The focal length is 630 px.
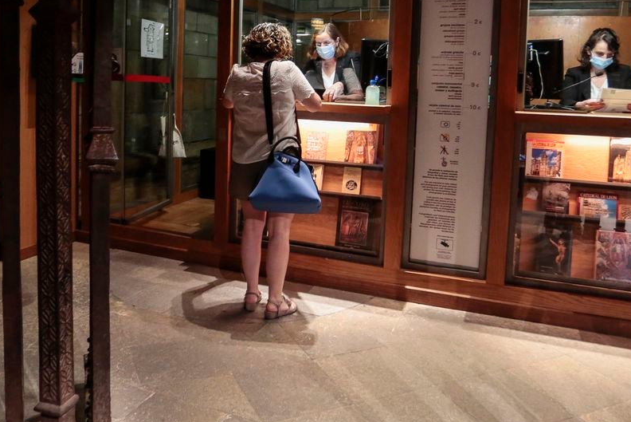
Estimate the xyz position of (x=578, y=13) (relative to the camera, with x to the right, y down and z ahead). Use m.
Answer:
(1.91, -1.45, 4.62)

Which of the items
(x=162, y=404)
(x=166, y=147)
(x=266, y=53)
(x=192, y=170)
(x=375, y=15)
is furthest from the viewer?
(x=192, y=170)

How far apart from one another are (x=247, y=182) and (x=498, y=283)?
5.82ft

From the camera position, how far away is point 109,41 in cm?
205

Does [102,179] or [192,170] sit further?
[192,170]

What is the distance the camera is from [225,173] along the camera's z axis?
485cm

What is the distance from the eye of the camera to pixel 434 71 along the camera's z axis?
424cm

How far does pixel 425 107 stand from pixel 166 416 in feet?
8.55

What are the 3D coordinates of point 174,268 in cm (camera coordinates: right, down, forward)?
(-110, 44, 491)

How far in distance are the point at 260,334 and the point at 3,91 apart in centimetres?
215

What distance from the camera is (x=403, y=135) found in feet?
14.2

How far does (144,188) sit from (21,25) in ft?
6.37

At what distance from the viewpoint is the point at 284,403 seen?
2919mm

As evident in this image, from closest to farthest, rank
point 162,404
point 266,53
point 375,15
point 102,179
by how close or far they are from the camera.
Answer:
point 102,179, point 162,404, point 266,53, point 375,15

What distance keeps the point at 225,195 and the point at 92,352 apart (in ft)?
9.23

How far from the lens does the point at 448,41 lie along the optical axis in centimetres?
417

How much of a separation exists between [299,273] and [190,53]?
341 centimetres

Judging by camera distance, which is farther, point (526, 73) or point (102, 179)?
point (526, 73)

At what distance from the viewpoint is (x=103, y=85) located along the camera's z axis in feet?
6.76

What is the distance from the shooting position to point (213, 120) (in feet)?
26.2

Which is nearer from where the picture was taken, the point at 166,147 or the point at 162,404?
the point at 162,404

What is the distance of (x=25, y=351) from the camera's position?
3353 mm

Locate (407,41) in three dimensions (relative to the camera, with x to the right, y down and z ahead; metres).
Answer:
(0.62, -1.15, 4.24)
